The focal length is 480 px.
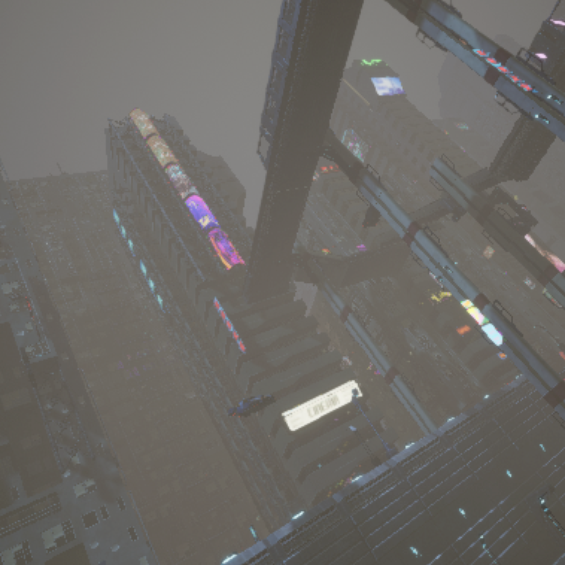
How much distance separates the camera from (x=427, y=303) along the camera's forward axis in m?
67.8

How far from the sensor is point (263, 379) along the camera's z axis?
5798 centimetres

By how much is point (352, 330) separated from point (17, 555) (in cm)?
3646

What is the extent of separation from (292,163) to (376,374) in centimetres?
3928

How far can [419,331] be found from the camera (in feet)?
213

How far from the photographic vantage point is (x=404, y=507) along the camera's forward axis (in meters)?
37.3

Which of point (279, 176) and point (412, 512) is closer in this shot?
point (412, 512)

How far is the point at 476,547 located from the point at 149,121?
76.2 metres

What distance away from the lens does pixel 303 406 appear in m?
53.9

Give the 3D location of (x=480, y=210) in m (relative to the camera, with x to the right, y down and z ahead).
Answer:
(20.68, -7.41, 46.86)

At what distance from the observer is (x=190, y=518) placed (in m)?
71.0

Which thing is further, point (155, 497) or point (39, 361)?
point (155, 497)

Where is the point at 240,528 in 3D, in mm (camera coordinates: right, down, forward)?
(-5641, 36762, 72446)

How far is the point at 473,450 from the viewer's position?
41.5 m

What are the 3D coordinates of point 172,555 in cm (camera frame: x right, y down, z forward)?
(-1437, 3724, 6761)

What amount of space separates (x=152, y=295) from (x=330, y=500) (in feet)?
155

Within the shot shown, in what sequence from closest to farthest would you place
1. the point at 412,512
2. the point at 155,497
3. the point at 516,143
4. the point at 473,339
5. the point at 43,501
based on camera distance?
the point at 412,512
the point at 516,143
the point at 43,501
the point at 473,339
the point at 155,497

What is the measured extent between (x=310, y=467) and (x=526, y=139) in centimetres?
4038

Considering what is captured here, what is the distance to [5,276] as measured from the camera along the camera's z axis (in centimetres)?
5964

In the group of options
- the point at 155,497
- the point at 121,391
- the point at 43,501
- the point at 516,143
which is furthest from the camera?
the point at 121,391

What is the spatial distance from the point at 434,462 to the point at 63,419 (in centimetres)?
3744

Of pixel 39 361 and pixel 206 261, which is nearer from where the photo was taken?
pixel 39 361

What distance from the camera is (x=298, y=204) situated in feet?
175
